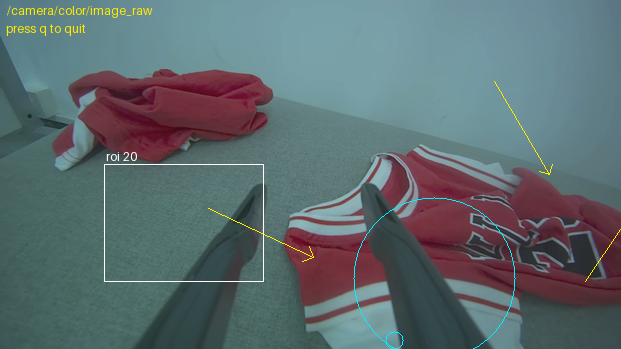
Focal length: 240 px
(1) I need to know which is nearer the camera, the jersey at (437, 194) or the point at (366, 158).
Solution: Between the jersey at (437, 194) and the point at (366, 158), the one that comes first in depth is the jersey at (437, 194).
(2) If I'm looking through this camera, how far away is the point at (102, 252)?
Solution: Relative to the camera, the point at (102, 252) sits at a depth of 16.4 centimeters.
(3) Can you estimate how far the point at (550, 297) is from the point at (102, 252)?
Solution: Taking depth into account, the point at (102, 252) and the point at (550, 297) are 33.9 centimeters apart.
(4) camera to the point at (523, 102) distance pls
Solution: The point at (523, 102) lies at roughly 54.7 centimeters from the camera.
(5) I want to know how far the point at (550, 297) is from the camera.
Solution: Seen from the camera, the point at (550, 297) lies at a depth of 17.6 centimeters.
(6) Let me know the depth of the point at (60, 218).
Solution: The range from the camera to the point at (60, 218) is 17.7 centimeters.
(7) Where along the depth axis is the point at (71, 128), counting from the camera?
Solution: The depth of the point at (71, 128) is 24.0 centimeters.
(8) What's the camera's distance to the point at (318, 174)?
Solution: From the viewpoint of this photo, the point at (318, 174) is 26.2 centimeters away.
